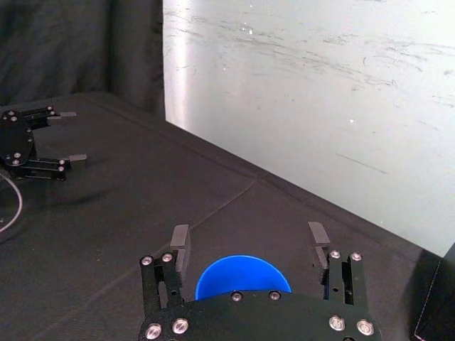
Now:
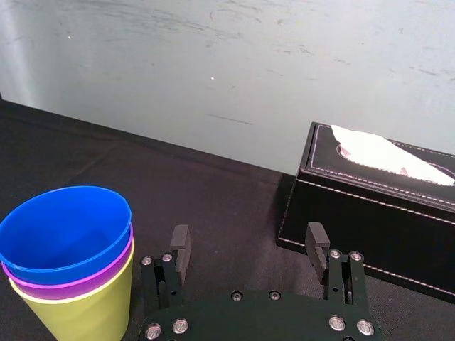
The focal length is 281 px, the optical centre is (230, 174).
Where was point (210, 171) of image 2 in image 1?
[341, 229]
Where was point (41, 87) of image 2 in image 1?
[193, 106]
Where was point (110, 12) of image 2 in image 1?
[264, 51]
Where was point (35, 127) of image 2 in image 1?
[192, 153]
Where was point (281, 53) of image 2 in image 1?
[442, 106]
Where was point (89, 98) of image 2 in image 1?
[229, 121]
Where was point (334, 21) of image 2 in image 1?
out of view
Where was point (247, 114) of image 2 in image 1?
[383, 162]
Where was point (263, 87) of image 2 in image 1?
[409, 137]
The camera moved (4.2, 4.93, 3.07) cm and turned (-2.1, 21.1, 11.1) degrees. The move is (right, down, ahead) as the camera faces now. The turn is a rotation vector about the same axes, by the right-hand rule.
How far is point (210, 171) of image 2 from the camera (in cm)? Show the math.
Match in image 1: (341, 229)
Lens distortion: small
Without the rotation = (341, 229) rotated by (2.1, -21.1, -11.1) degrees = (239, 204)
Disparity in y = 204 - 171 = 33 px
Pixels from centre = 204 - 174 = 30 px
Depth = (focal length * move down - pixels from centre * move ahead) / disparity = (281 * 4.93 - 30 * 3.07) / 33 = (1385.33 - 92.1) / 33 = 1293.23 / 33 = 39.2 cm
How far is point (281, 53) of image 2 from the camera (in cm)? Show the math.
Match in image 1: (442, 106)
Lens distortion: small
Without the rotation = (442, 106) rotated by (2.1, -21.1, -11.1) degrees = (298, 83)
Disparity in y = 83 - 53 = 30 px
Pixels from centre = 83 - 174 = -91 px
Depth = (focal length * move down - pixels from centre * move ahead) / disparity = (281 * 4.93 - (-91) * 3.07) / 30 = (1385.33 - (-279.37)) / 30 = 1664.7 / 30 = 55.5 cm
